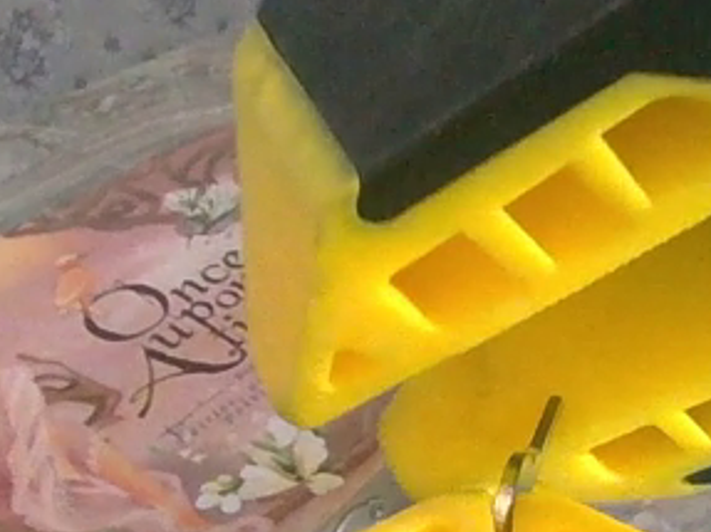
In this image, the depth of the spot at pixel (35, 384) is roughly 29.9 cm.
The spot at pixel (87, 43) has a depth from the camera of 64.0 cm.
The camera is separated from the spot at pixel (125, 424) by 28.5 cm.
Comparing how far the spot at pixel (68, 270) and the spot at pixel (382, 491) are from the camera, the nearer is the spot at pixel (382, 491).
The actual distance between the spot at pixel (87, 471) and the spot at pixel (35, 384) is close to 4.0 cm.
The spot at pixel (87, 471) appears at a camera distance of 27.2 cm.
